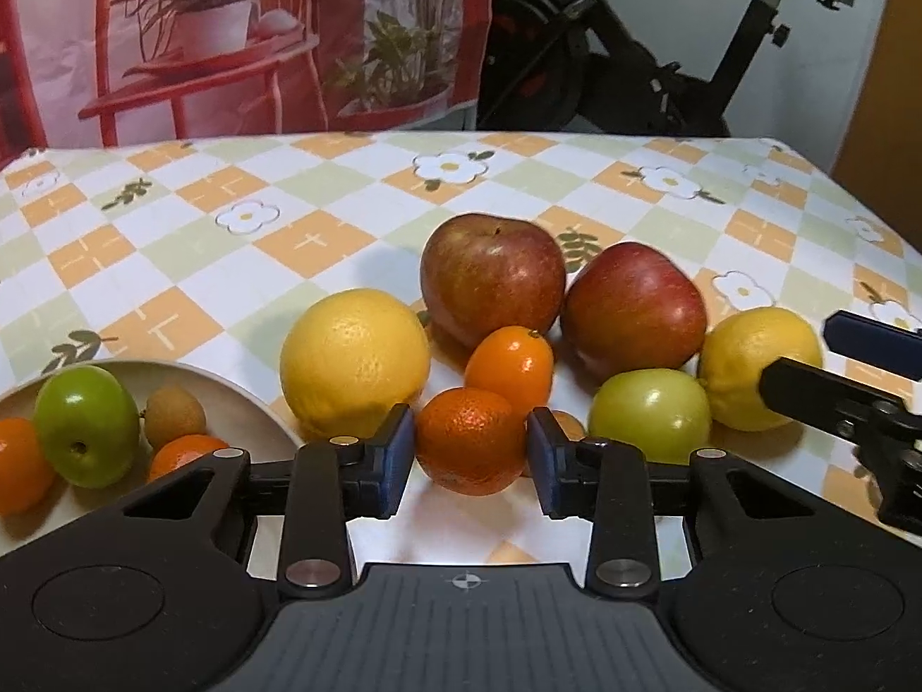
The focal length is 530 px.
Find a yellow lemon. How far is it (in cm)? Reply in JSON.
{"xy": [355, 356], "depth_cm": 17.8}
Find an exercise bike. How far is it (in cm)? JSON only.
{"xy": [542, 75], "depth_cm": 127.9}
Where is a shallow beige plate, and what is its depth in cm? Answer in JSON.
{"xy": [233, 419], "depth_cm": 17.9}
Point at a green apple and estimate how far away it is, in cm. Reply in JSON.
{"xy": [656, 409], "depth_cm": 17.6}
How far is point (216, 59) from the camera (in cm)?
73.2
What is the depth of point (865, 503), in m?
0.180
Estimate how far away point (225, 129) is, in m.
0.814
